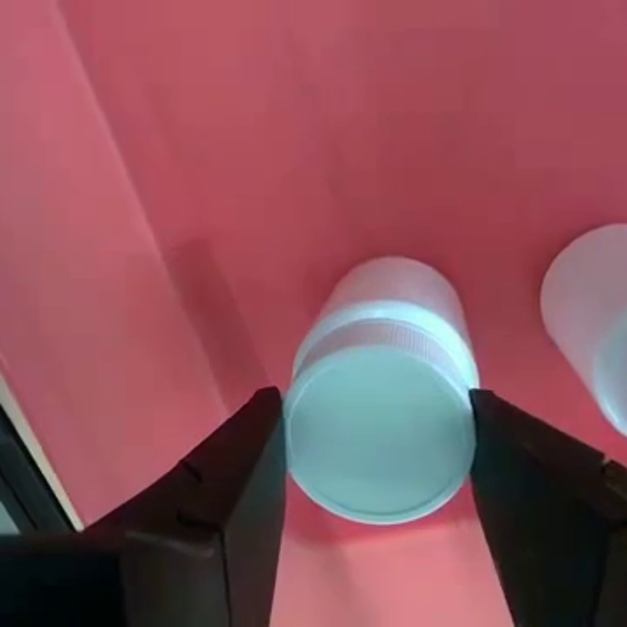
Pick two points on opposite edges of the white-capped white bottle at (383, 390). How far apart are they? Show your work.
True size ≈ 3.0 cm
Opposite edges: (290, 385), (468, 395)
Size in the image = √((468 − 290)² + (395 − 385)²) = 178 px
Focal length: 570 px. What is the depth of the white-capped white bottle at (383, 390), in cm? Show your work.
Depth = focal length × true size ÷ size in the image = 570 × 3.0 ÷ 178 = 9.6 cm
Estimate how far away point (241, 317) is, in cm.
17.4
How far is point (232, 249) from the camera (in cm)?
16.7
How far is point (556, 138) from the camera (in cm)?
14.8
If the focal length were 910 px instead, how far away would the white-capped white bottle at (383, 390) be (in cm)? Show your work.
Depth = focal length × true size ÷ size in the image = 910 × 3.0 ÷ 178 = 15.3 cm
